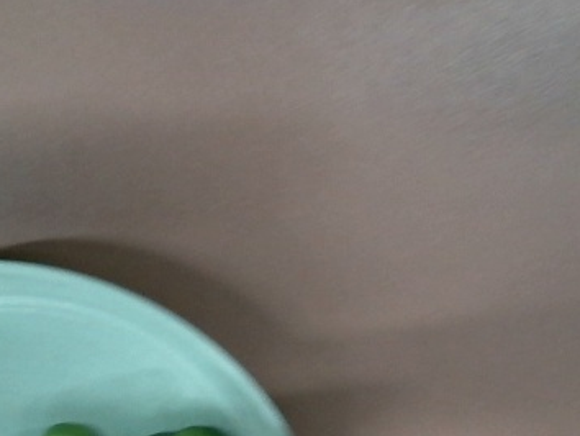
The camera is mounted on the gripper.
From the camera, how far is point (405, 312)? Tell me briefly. Roughly 21.2 centimetres.
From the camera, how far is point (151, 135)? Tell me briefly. Roughly 20.1 centimetres.
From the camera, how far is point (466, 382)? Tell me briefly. Roughly 21.7 centimetres.
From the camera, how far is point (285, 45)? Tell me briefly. Roughly 19.8 centimetres.
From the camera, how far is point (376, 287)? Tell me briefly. Roughly 21.1 centimetres.
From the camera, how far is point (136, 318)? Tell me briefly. Roughly 19.9 centimetres.
